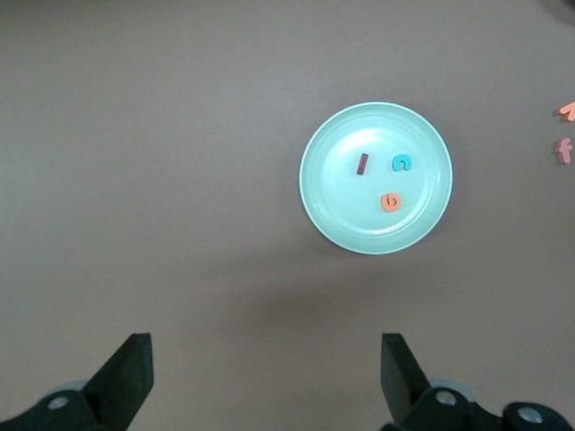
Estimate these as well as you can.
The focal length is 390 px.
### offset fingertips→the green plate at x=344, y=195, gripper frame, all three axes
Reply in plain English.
Measured from the fingertips in the gripper frame, the green plate lies 78 mm right, 29 mm up and 360 mm forward.

